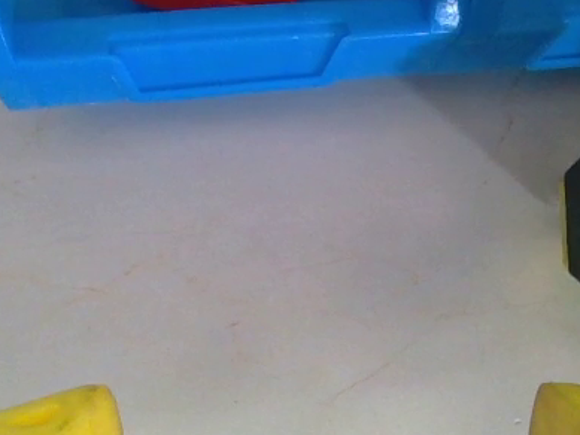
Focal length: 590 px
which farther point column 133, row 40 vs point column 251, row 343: point column 251, row 343
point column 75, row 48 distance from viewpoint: 0.172 metres
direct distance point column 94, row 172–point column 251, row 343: 0.086 metres
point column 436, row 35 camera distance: 0.188 metres
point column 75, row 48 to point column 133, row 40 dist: 0.017 metres
